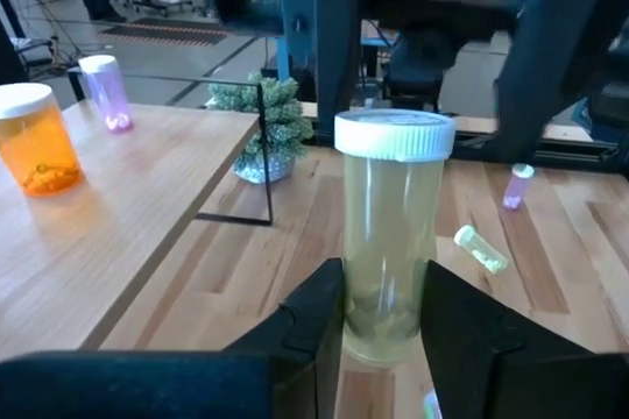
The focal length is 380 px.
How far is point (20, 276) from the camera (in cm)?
20.8
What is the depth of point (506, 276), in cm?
42.2
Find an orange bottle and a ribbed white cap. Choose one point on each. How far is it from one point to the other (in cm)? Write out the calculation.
Orange bottle: at (19, 115), depth ~ 23.7 cm
Ribbed white cap: at (384, 134), depth ~ 7.7 cm
Offset in the image plane ~ 22.2 cm
Depth offset = 23.7 - 7.7 = 16.0 cm
Distance = sqrt(offset in the image plane**2 + depth offset**2) = sqrt(22.2**2 + 16.0**2) = 27.4 cm
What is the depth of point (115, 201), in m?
0.27
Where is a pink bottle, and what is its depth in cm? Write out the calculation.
Position in the image: (99, 65)
Opposite edges: (94, 98), (123, 86)
Span in the image = sqrt((123 - 94)**2 + (98 - 86)**2) = 31 px
Real span ~ 2.6 cm
Distance = focal length * real span / span in the image = 380 * 2.6 / 31 = 31.9 cm
